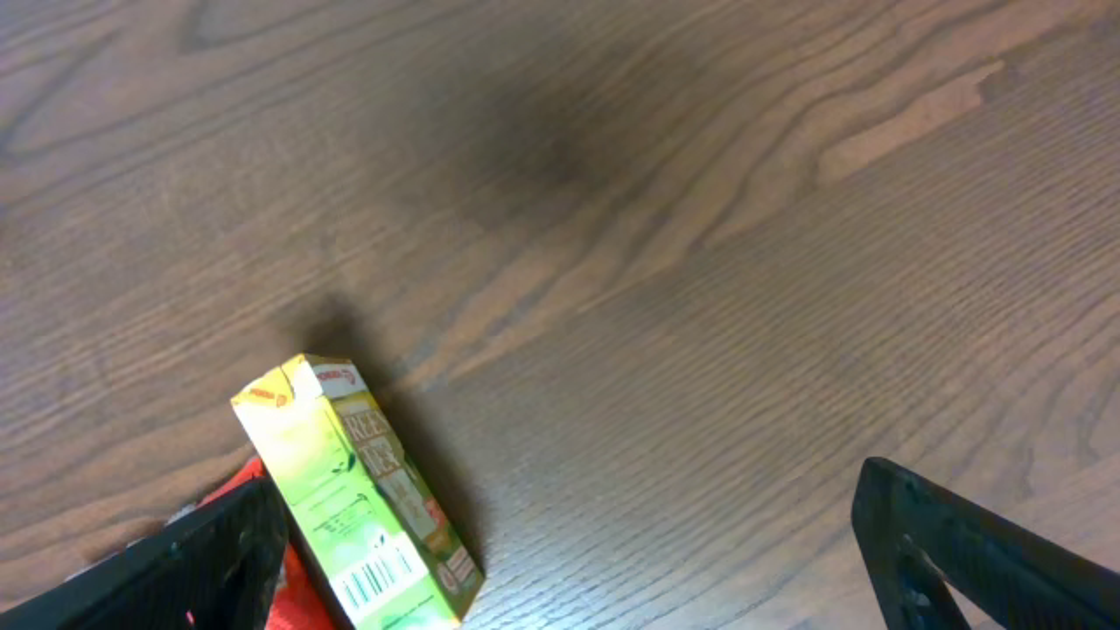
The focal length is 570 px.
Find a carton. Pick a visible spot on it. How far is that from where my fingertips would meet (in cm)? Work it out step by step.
Where the fingertips would meet: at (553, 521), depth ≈ 9.5 cm
Carton: at (403, 574), depth ≈ 22.8 cm
Ahead = object depth - fingertip depth = 22.8 - 9.5 = 13.3 cm
Right of the fingertips ≈ -6.1 cm
Down from the fingertips ≈ 7.1 cm
Total distance = sqrt(ahead^2 + right^2 + down^2) = sqrt(13.3^2 + (-6.1)^2 + 7.1^2) = 16.3 cm
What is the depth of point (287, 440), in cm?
23.8
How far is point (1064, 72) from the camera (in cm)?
30.2
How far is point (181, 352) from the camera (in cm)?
30.7
